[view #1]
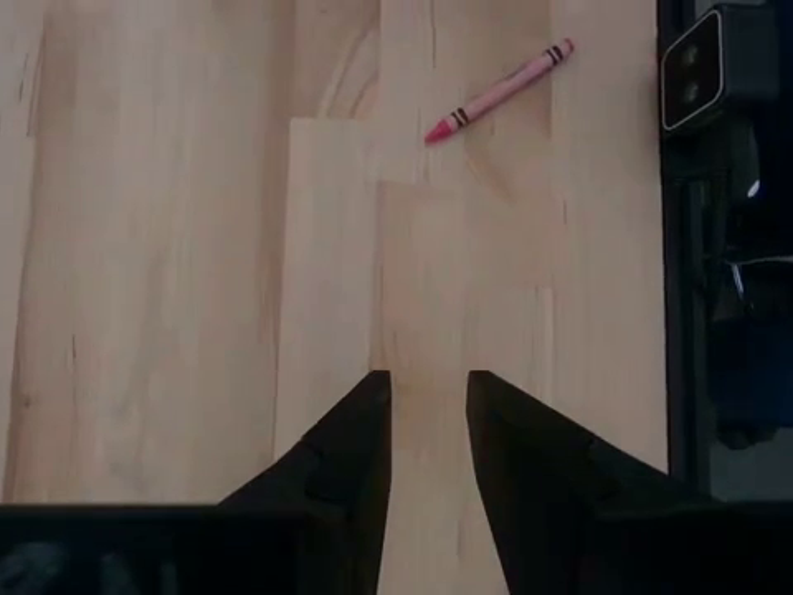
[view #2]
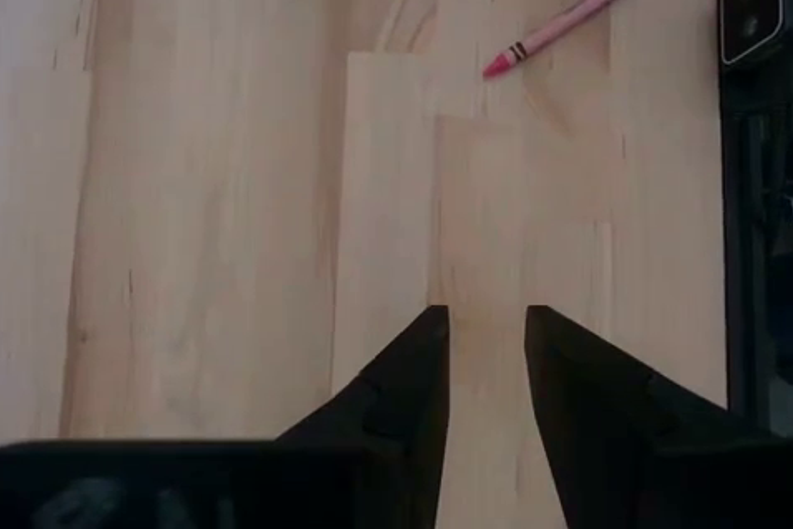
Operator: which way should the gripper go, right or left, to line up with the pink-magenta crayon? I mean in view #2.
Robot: Right.
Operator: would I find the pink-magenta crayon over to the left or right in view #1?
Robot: Right.
